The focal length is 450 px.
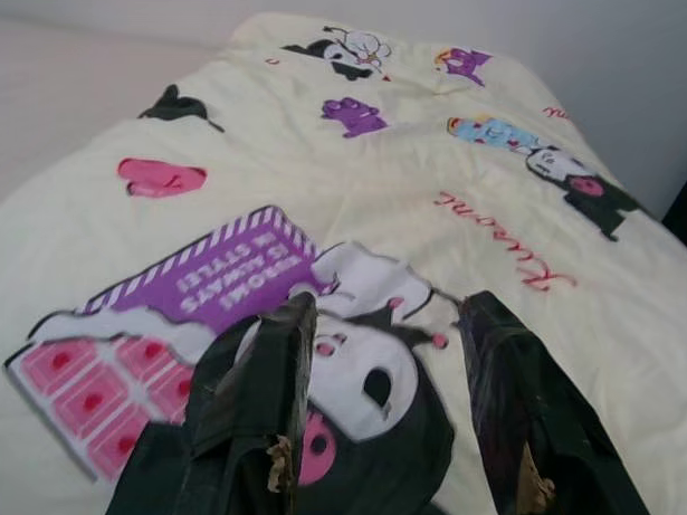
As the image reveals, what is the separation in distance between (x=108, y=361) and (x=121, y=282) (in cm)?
5.0

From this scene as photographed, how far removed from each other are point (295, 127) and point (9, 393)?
39.7 centimetres

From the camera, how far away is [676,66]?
0.916m

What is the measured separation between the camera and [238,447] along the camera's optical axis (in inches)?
2.47

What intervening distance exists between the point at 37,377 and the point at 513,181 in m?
0.473

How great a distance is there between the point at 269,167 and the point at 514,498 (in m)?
0.406

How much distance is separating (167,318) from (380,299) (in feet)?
0.441

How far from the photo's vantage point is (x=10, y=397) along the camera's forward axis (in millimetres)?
234

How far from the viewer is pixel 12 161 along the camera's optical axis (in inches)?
19.69

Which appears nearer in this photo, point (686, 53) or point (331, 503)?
point (331, 503)

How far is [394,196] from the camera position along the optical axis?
0.425 metres

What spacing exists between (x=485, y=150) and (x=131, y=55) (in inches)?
28.85

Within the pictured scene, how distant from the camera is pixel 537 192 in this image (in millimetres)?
500

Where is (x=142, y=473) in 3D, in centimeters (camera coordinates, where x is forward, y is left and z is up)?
(22.9, 10.2, -10.9)

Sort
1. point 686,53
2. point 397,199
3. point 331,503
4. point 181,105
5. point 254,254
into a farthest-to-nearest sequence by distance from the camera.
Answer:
1. point 686,53
2. point 181,105
3. point 397,199
4. point 254,254
5. point 331,503

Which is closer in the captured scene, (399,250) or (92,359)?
(92,359)

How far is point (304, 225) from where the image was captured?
348 millimetres

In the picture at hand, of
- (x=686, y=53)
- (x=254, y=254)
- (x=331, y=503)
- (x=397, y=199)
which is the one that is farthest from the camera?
(x=686, y=53)

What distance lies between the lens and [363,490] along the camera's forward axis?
0.242 meters

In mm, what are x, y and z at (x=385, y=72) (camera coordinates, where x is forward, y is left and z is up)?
(801, -75, 330)

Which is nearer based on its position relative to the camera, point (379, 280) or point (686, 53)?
point (379, 280)

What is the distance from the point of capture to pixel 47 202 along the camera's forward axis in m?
0.335

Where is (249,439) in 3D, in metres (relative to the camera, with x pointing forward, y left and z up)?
(0.064, 0.013, -0.026)
